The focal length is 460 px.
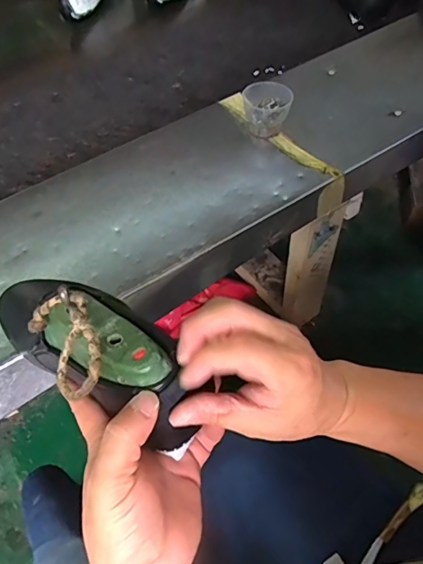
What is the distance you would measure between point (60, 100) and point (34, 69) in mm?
152

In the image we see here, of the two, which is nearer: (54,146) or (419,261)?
(54,146)

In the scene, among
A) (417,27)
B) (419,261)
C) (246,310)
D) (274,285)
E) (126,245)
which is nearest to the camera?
(246,310)

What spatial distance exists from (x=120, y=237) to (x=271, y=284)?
2.342ft

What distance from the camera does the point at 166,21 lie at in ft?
3.121

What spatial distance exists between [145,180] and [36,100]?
331mm

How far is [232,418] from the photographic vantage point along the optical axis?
296mm

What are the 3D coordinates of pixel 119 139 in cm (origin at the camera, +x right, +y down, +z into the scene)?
(-13.9, -21.7, 70.1)

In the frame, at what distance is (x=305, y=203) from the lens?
0.560 meters

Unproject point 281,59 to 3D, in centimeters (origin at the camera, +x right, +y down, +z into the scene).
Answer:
(11.8, -37.7, 78.1)

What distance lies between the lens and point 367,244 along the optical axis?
1.394m

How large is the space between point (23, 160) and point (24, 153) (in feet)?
0.050

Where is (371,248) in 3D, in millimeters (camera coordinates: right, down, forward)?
(481, -100, 1391)

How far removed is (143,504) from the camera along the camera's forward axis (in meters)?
0.262

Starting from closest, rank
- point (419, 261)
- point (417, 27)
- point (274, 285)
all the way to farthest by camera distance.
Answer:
point (417, 27) < point (274, 285) < point (419, 261)

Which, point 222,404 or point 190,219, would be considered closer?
point 222,404

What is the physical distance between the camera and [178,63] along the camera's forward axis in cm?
81.3

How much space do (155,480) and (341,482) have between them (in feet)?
1.001

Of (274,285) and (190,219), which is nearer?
(190,219)

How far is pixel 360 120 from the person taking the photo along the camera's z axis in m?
0.646

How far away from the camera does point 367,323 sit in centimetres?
121.8

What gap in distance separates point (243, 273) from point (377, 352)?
405 mm

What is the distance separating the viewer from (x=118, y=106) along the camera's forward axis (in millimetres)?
743
